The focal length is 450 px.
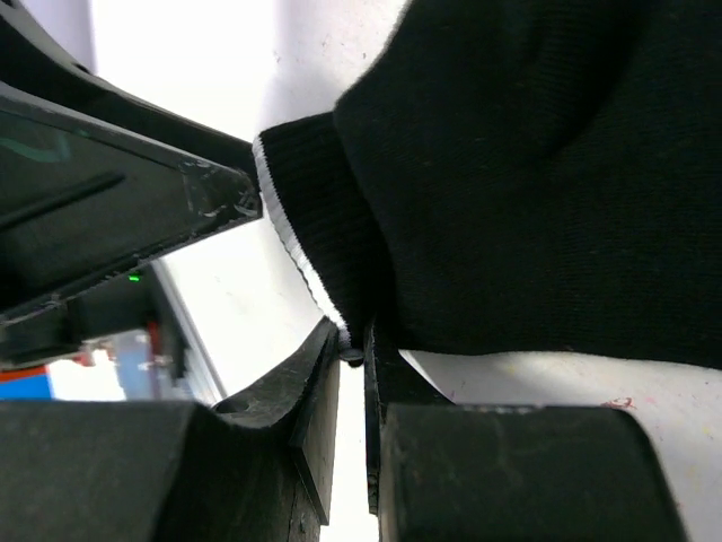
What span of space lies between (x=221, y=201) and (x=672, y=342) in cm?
11.1

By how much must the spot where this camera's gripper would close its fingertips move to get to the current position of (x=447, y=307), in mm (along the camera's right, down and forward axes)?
(25, -8, -34)

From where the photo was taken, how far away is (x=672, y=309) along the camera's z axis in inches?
3.21

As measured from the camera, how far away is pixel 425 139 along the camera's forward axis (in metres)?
0.105

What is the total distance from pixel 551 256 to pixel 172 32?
0.296 metres

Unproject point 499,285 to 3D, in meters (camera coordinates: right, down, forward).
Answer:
(0.031, 0.004, 0.105)

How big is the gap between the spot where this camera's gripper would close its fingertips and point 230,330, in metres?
0.170

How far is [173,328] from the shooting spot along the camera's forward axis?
1.319 ft

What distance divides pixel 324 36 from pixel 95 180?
0.301 ft

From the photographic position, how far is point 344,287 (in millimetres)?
134

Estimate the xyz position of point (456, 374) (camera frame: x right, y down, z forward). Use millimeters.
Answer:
(26, 32, 135)

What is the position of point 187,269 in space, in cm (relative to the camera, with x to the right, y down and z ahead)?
(-14.5, 0.0, 35.1)

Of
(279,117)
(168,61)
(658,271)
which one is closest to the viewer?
(658,271)

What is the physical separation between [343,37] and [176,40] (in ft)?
0.619

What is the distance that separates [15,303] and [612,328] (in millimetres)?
146

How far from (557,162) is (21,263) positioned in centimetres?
13.8

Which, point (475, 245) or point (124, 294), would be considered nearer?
point (475, 245)

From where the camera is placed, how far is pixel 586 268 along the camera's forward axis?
0.089m

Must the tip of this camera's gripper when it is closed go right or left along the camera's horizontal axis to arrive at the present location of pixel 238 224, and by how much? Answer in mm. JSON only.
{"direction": "left", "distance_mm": 32}

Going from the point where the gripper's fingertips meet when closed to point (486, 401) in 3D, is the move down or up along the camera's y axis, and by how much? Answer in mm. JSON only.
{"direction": "down", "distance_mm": 20}

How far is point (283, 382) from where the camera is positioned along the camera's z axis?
0.286 ft

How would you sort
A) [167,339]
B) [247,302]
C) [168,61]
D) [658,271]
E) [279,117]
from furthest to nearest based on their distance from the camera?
[167,339]
[168,61]
[247,302]
[279,117]
[658,271]

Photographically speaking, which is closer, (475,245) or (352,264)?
(475,245)

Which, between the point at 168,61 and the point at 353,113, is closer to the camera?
the point at 353,113

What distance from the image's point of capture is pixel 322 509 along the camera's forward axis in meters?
0.073

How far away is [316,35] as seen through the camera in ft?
0.528

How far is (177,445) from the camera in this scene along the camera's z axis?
0.032 metres
